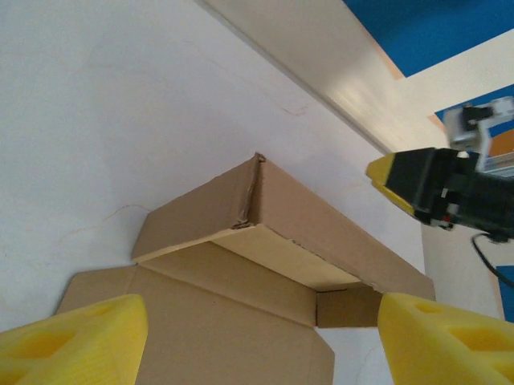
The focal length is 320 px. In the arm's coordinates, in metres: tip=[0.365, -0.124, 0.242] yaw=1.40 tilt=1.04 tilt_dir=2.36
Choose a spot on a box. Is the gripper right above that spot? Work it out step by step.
Box: pixel (241, 281)
Spot straight below the gripper: (65, 306)
Error right in the image: about 0.180 m
Error up in the image: about 0.027 m
Image right, in the arm's axes = (cos(yaw), sin(yaw)) = (cos(1.40), sin(1.40)) = (0.170, 0.985)
Image up, in the arm's axes = (-sin(yaw), cos(yaw)) = (-0.985, 0.170)
Move = error right * image right + error up * image up = 0.180 * (0.170, 0.985) + 0.027 * (-0.985, 0.170) = (0.004, 0.182) m
New position = tip + move = (0.365, -0.124) + (0.004, 0.182) = (0.369, 0.058) m
Length of the move = sqrt(0.004^2 + 0.182^2) = 0.182 m
Lined up (within 0.02 m)? 0.182 >= 0.02, so no
